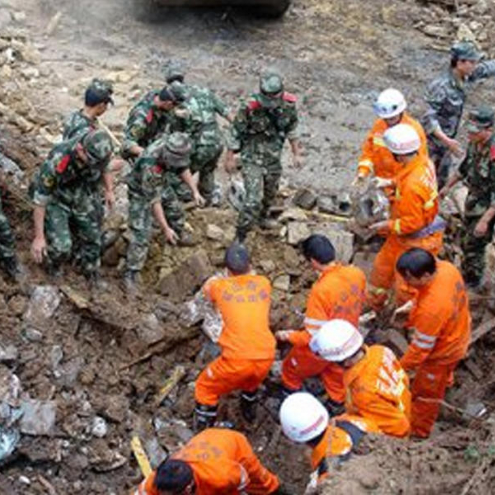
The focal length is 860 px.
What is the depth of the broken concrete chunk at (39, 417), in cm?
633.6
